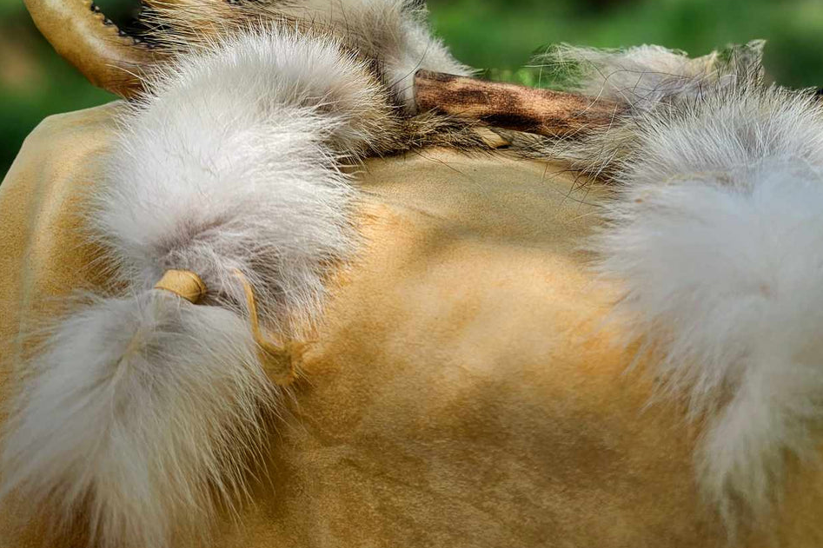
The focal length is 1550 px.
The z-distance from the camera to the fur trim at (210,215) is 659 mm.
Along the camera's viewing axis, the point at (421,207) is 693 mm out.
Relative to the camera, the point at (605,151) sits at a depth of 729 mm.
